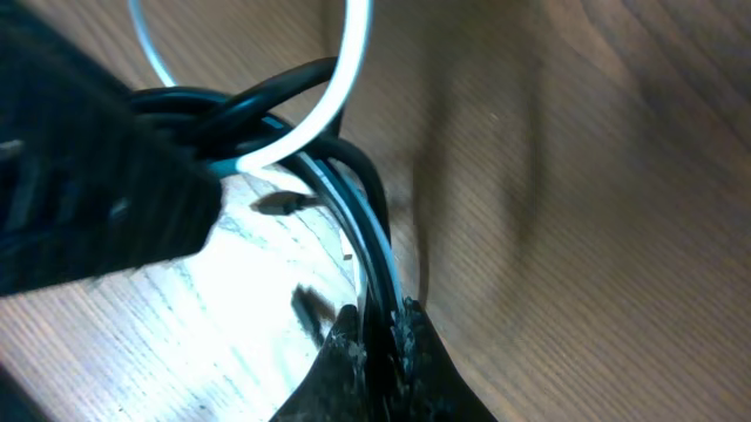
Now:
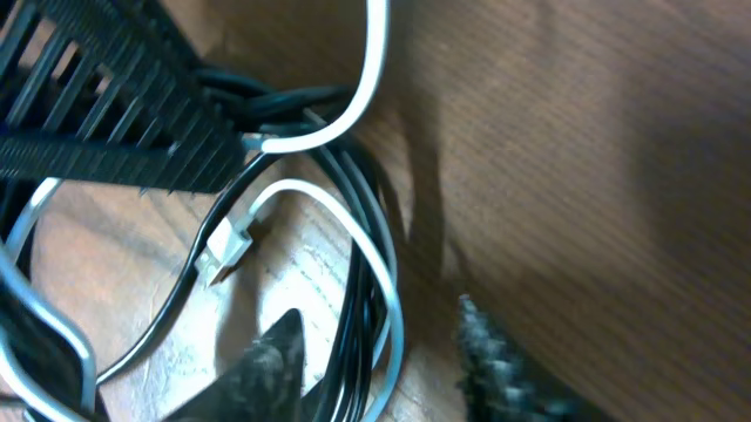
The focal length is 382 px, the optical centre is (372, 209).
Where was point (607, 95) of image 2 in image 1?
[599, 161]
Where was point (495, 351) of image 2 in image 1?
on the gripper
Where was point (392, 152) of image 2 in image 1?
[450, 189]
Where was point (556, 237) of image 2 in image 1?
[555, 253]
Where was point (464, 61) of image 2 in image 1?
[505, 127]
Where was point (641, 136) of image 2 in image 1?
[616, 192]
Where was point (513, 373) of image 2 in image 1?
on the gripper
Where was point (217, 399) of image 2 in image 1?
on the gripper
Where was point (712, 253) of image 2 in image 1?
[646, 268]
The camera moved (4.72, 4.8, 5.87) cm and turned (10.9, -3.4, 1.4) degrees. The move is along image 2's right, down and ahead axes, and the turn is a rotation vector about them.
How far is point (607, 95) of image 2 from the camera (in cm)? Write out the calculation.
In image 1: (599, 161)
Lens distortion: small
With the camera's turn undone = (599, 161) rotated by (-10.9, 3.4, -1.4) degrees = (629, 228)
Parallax in y = 228 - 95 = 133 px
Pixels from centre = 228 - 209 = 19 px
Depth = (focal length · move down - pixels from centre · move ahead) / parallax = (382 · 4.8 - 19 · 5.87) / 133 = (1833.6 - 111.53) / 133 = 1722.07 / 133 = 12.9 cm
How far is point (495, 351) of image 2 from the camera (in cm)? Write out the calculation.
In image 1: it moves with the camera, so can't triangulate
Depth by eye ≈ 7.5 cm
